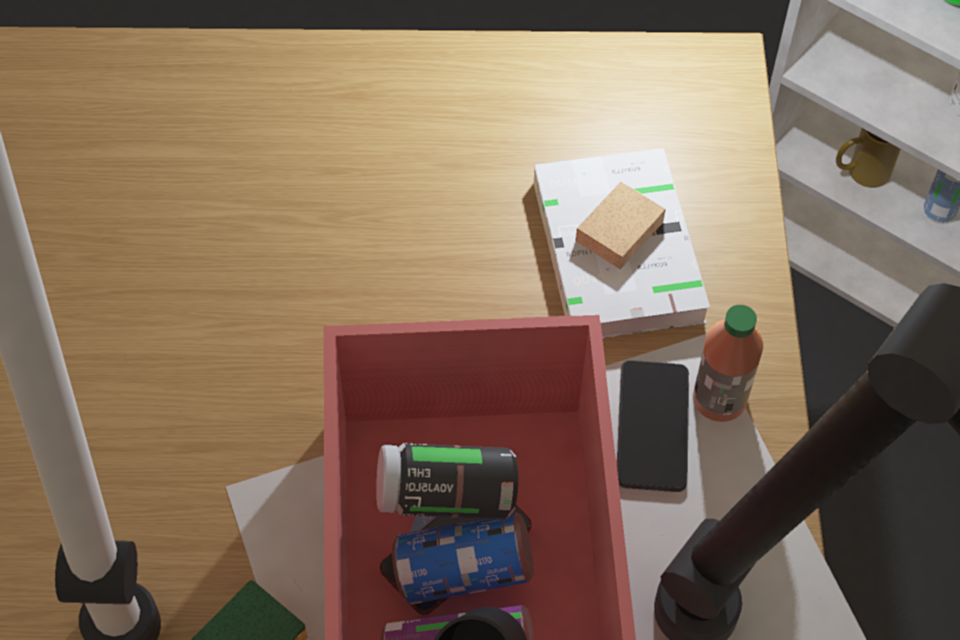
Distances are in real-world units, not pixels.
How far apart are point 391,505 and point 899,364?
58.3 cm

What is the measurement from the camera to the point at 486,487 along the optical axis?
58.18 inches

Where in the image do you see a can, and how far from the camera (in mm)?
(462, 558), 1502 mm

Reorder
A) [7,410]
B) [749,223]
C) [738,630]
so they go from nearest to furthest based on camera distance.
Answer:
[738,630] < [7,410] < [749,223]

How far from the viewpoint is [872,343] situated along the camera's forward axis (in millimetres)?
2748

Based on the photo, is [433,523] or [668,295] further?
[668,295]

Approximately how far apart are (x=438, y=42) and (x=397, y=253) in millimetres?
308

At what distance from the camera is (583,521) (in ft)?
5.30

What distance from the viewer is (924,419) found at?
3.438 ft

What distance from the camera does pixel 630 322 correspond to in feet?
5.65

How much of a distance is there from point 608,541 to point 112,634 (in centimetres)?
46.5

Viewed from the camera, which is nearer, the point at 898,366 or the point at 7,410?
the point at 898,366

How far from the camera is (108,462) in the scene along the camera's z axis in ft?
5.41

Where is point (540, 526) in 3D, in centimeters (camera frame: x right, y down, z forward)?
(5.9, 20.3, 161.3)

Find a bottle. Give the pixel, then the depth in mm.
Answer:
(728, 365), 1590 mm

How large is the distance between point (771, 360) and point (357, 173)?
0.51 metres

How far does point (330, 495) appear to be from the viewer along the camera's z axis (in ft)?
4.74

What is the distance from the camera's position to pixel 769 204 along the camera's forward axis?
6.006ft

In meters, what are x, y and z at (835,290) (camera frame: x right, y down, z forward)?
(0.606, -0.050, 2.797)
